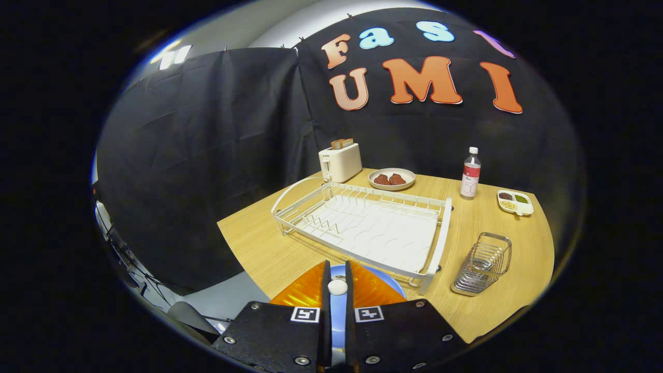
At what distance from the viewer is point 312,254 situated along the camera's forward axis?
1.172ft

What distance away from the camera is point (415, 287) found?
22.9cm

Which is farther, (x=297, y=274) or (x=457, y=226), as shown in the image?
(x=457, y=226)

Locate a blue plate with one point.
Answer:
(389, 284)

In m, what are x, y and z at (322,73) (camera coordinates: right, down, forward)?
(-0.088, -0.855, 0.803)

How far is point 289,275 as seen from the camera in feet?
0.995

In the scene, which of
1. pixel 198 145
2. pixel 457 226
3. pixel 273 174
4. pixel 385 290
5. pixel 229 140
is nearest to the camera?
pixel 385 290

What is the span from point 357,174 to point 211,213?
87.8cm

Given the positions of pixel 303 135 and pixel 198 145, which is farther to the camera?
pixel 303 135

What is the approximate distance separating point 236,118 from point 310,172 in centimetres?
62.4

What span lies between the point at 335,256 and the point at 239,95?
3.380 feet

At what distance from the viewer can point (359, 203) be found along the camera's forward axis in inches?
20.80

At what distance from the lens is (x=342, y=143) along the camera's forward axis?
694mm

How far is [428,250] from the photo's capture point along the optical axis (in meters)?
0.295

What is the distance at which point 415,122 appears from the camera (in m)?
0.637

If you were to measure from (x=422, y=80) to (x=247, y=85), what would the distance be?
36.48 inches

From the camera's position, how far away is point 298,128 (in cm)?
100.2

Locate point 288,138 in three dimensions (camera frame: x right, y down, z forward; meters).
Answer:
(-0.304, -0.395, 0.988)
